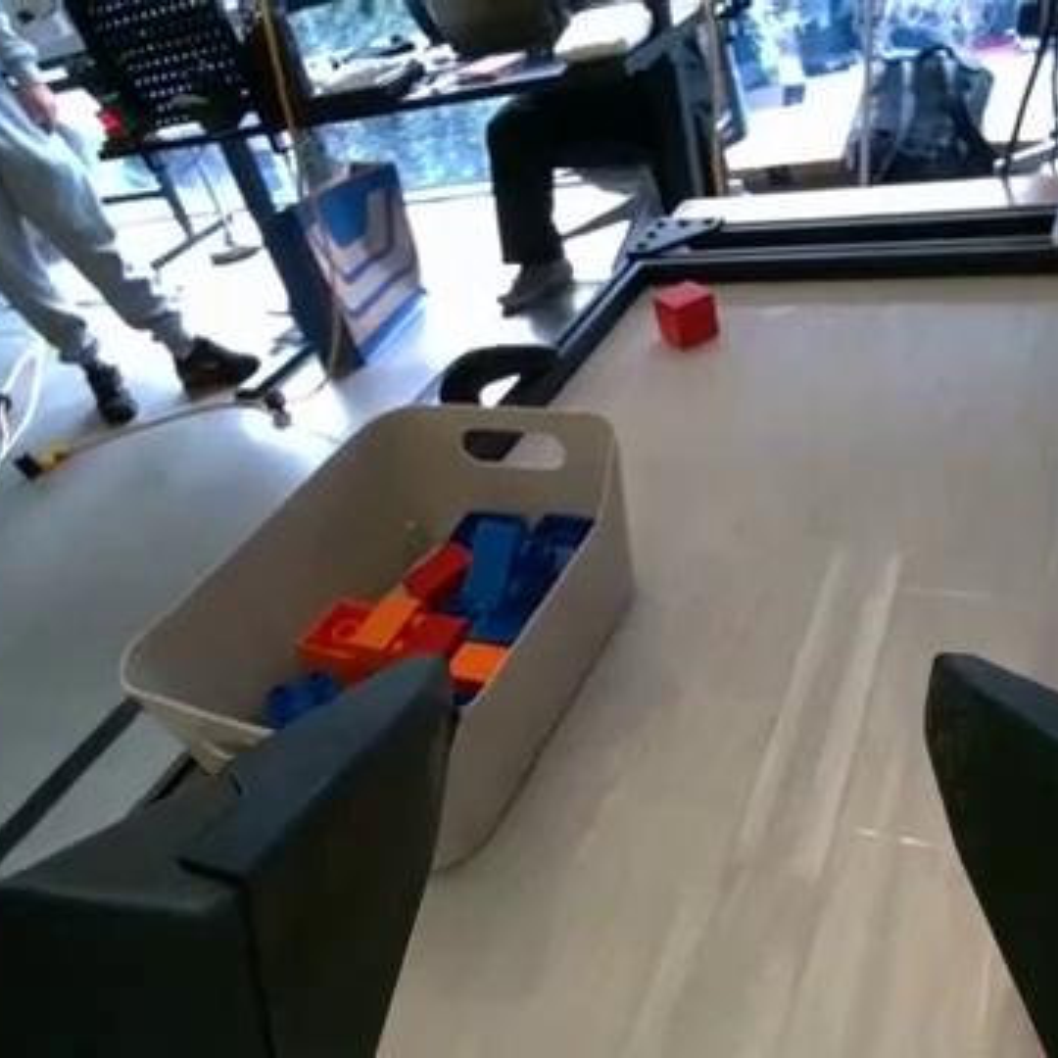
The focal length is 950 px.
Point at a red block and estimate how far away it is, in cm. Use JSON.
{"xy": [433, 583], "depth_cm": 43.0}
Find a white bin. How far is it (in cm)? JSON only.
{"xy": [401, 483], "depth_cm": 48.1}
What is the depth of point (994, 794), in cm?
9.0
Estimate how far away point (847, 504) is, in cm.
46.3
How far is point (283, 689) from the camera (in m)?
0.41
